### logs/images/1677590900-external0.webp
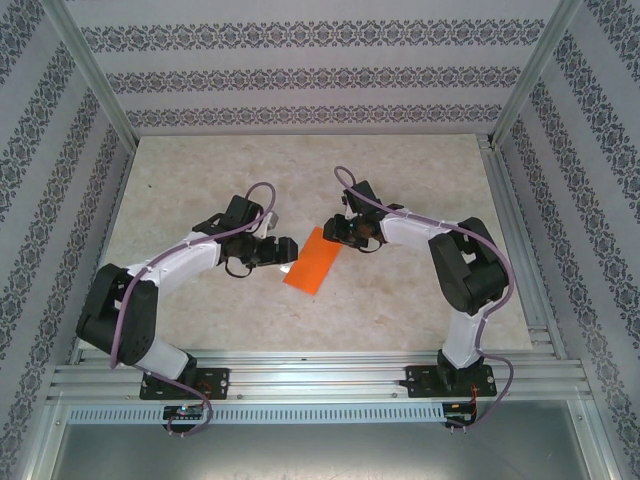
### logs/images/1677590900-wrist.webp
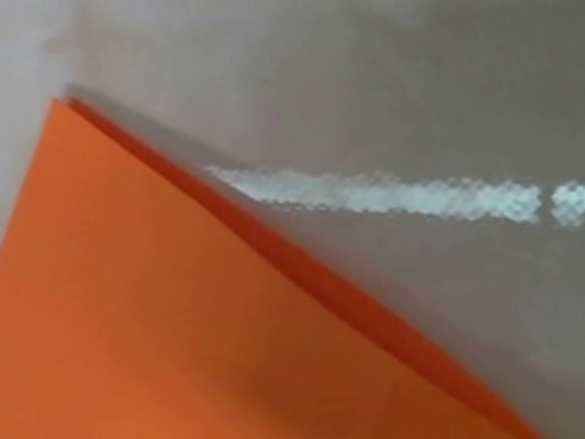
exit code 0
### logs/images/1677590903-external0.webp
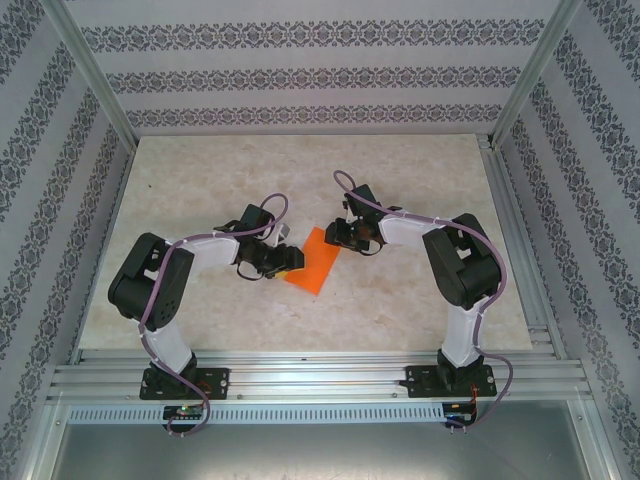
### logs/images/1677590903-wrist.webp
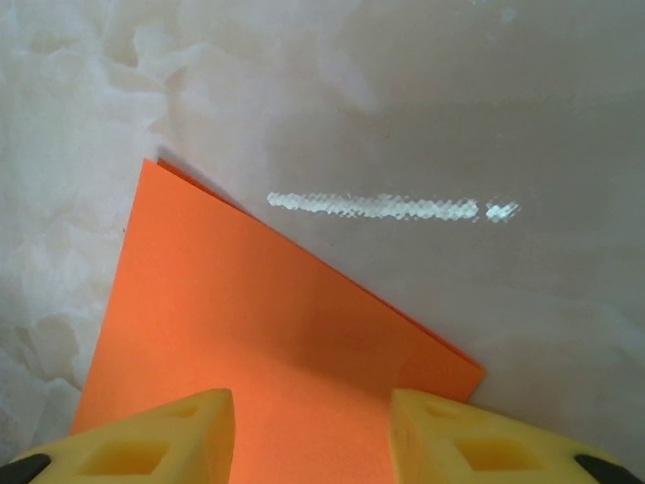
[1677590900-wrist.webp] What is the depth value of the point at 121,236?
approx. 5.0in
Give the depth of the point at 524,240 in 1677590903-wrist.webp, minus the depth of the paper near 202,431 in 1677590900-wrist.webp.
-1.8in
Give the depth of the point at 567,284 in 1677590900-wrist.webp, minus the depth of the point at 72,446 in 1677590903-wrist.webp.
1.5in
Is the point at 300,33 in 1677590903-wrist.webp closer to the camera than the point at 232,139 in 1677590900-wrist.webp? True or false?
true
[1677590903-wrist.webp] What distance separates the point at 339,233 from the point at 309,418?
approx. 1.8in
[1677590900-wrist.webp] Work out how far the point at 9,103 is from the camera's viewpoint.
approx. 5.3in
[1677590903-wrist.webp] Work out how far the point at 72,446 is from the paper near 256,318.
approx. 1.9in
